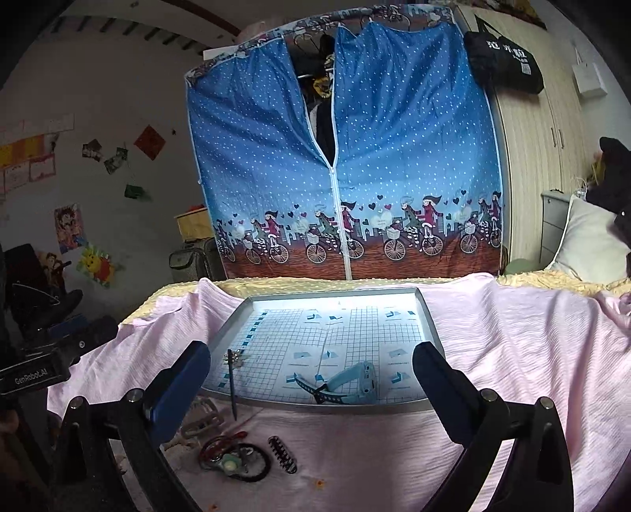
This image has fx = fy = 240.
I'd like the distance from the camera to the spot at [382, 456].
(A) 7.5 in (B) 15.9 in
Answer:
(A)
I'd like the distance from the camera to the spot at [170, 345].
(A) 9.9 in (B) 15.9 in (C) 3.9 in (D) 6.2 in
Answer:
(B)
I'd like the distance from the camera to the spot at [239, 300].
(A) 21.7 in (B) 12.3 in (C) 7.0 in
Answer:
(A)
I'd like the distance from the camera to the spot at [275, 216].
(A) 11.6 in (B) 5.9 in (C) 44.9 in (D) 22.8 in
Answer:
(C)
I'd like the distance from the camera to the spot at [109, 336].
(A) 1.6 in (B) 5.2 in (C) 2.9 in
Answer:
(B)
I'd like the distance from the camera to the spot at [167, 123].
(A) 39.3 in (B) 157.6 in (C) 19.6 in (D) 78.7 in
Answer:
(D)
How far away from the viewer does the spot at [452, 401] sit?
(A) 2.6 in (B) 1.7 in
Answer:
(A)
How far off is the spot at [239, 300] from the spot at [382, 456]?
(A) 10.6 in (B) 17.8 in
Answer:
(B)
